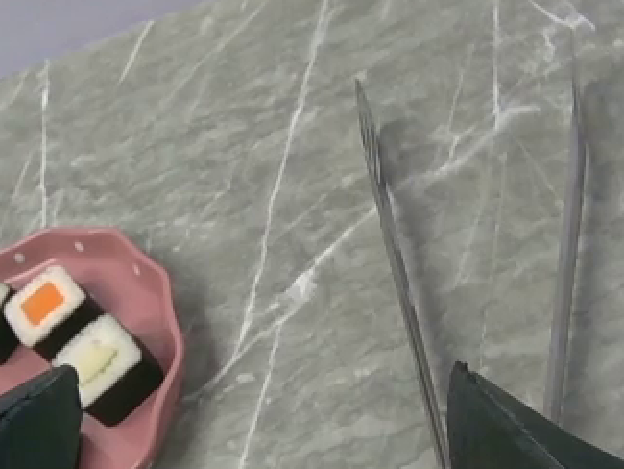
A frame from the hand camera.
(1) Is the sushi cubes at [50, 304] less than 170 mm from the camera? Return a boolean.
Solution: false
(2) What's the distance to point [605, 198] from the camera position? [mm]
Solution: 349 mm
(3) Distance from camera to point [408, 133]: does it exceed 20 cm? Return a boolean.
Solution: true
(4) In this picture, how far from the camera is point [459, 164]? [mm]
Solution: 390 mm
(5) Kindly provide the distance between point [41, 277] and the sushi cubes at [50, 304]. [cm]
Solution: 2.2 cm
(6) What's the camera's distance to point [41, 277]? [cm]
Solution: 40.2 cm
